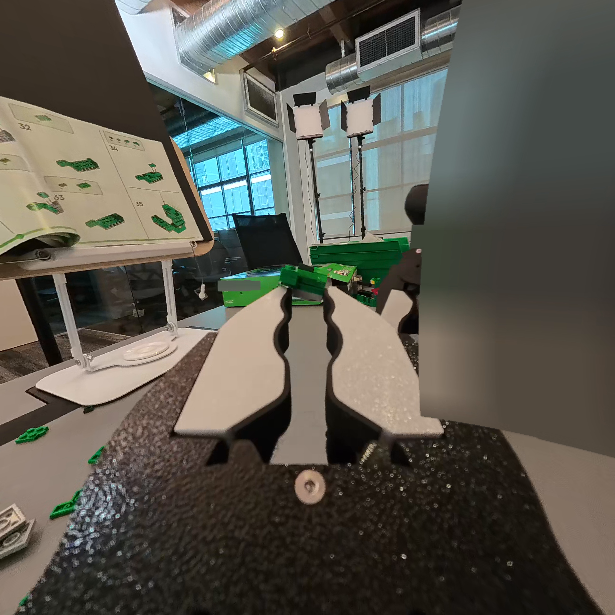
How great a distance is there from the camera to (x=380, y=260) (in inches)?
29.43

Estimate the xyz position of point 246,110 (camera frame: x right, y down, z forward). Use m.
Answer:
(-0.829, -2.694, 3.526)

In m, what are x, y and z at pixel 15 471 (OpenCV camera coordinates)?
(-0.234, 0.132, 0.207)

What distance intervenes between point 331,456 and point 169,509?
0.562ft

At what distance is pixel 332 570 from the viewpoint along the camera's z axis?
4.0 centimetres

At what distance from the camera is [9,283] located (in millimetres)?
2636

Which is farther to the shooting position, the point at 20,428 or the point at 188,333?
the point at 188,333

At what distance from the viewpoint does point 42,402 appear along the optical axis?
30.5 cm

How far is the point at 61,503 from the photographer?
0.176m

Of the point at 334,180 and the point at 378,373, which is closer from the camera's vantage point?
the point at 378,373

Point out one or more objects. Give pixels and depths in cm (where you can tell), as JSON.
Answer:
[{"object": "green set box", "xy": [246, 290]}, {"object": "instruction booklet", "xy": [86, 186], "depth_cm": 32.8}, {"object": "small green assembly", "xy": [300, 281], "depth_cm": 13.1}, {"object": "white stand", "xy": [110, 375], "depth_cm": 34.7}]

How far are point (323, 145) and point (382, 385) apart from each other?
5134mm

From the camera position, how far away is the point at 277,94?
403.5cm

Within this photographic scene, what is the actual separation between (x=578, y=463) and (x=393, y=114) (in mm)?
4837

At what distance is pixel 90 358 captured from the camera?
1.183 feet

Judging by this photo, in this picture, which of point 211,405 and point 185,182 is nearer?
point 211,405

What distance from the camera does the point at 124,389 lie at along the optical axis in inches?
12.11

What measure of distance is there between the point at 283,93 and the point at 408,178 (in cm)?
234.6
